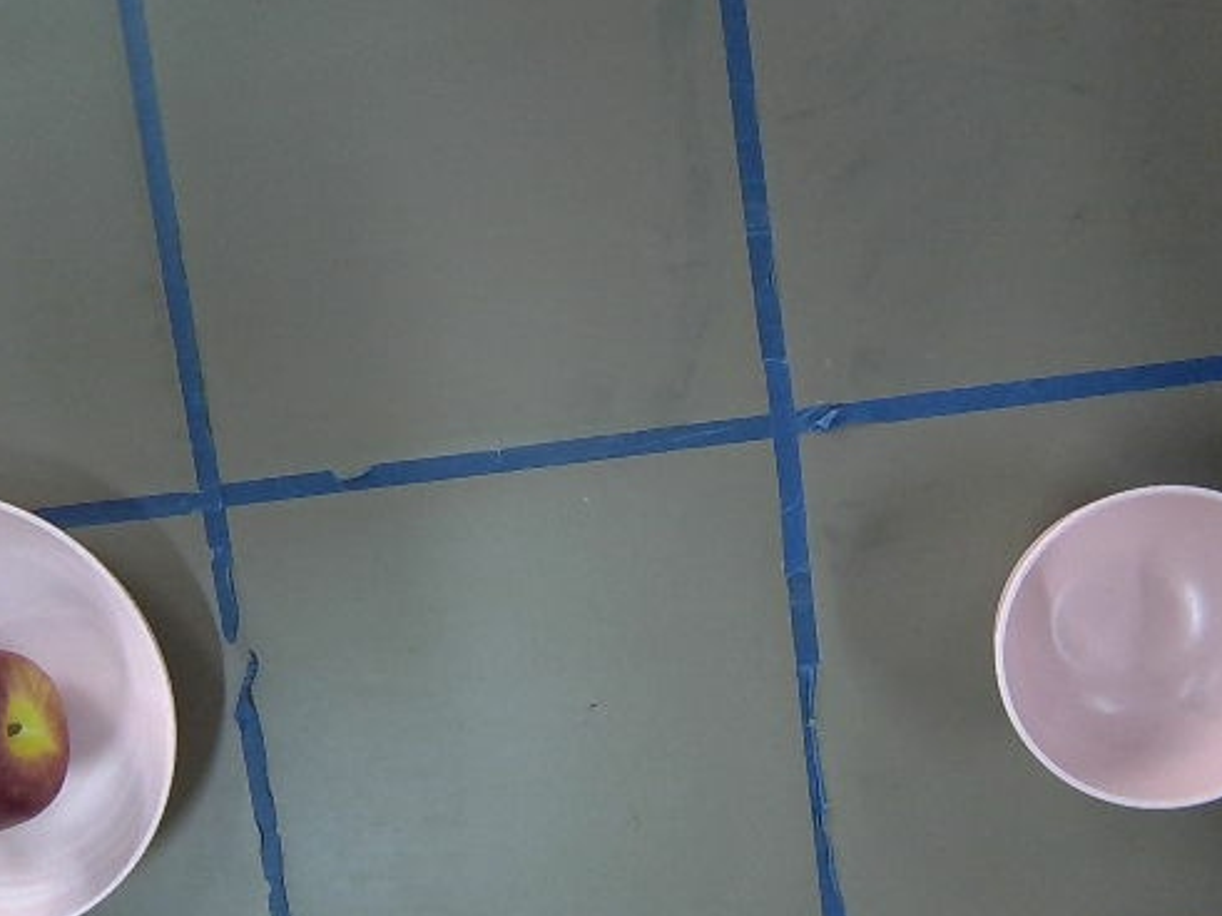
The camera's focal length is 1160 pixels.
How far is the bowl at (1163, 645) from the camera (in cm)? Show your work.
True size ≈ 11.9 cm
Opposite edges: (1164, 486), (1164, 810)
Size in pixels = 810 − 486 = 324 px
Distance from the camera = focal length × true size / size in pixels = 1160 × 11.9 / 324 = 42.6 cm
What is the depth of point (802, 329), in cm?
46.2
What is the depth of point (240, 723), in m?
0.500
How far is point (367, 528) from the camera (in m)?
0.485
